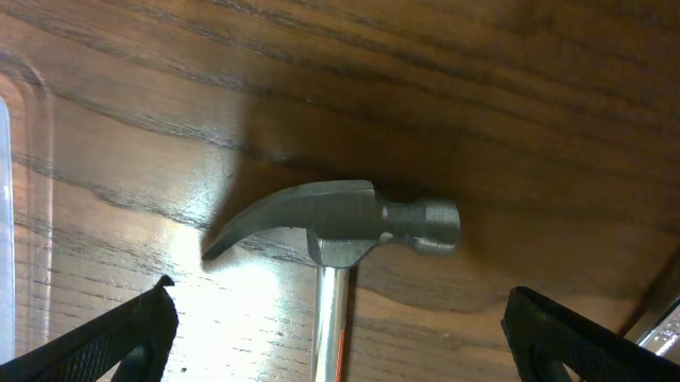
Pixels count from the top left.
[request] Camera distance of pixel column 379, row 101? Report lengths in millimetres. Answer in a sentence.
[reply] In camera coordinates, pixel column 379, row 101 has a depth of 93 millimeters.
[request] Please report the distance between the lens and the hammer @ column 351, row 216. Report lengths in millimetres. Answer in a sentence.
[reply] The distance between the lens and the hammer @ column 351, row 216 is 89 millimeters.
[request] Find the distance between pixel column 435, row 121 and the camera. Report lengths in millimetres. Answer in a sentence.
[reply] From the lens, pixel column 435, row 121 is about 94 millimeters away.
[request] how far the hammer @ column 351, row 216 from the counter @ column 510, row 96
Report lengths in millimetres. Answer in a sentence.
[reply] The 3D distance between the hammer @ column 351, row 216 and the counter @ column 510, row 96 comes to 54 millimeters.
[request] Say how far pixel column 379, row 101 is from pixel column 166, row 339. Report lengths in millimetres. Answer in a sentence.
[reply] The distance of pixel column 379, row 101 from pixel column 166, row 339 is about 87 millimeters.
